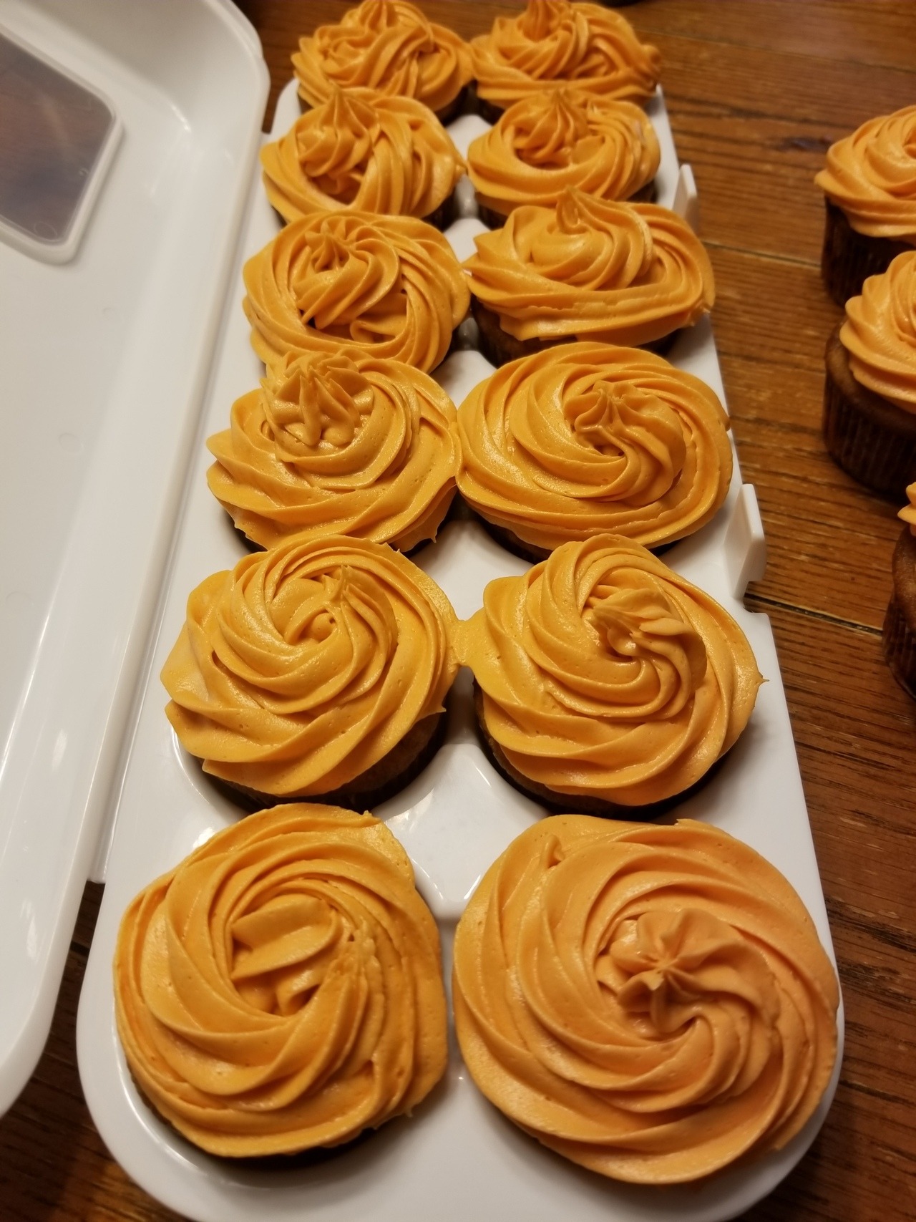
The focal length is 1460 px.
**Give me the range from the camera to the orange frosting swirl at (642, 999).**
~27.2 cm.

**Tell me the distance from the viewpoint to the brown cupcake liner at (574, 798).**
~31.0 cm.

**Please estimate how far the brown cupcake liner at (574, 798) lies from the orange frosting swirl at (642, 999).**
~5.1 cm.

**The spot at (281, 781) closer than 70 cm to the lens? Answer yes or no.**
Yes.

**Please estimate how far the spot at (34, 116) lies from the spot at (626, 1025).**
~31.2 cm.

